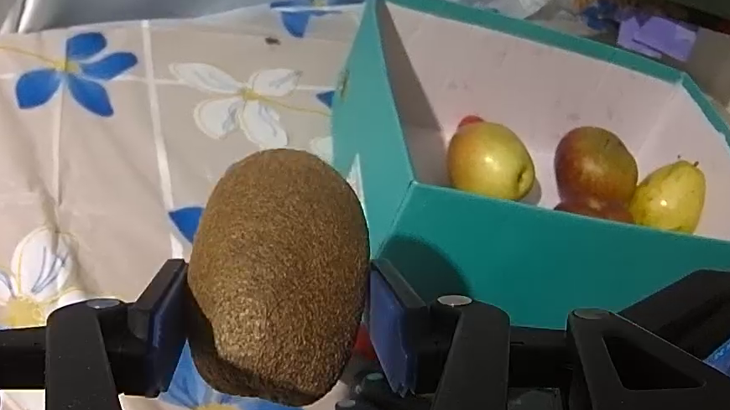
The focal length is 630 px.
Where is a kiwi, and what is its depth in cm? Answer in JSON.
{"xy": [279, 258], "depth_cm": 12.6}
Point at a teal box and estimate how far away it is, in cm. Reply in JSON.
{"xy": [429, 62], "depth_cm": 45.4}
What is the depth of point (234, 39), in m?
0.53
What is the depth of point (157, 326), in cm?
10.6
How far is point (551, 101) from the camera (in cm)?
46.9
